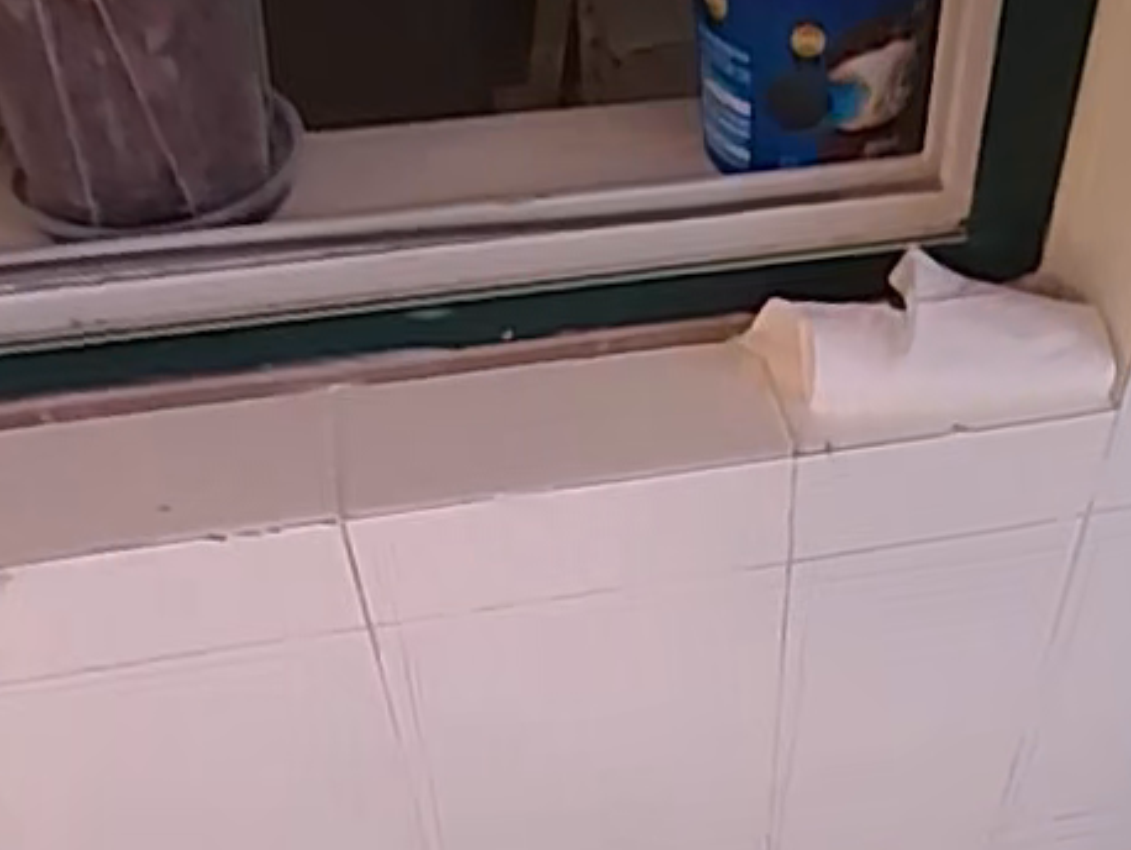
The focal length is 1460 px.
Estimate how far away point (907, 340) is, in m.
0.66
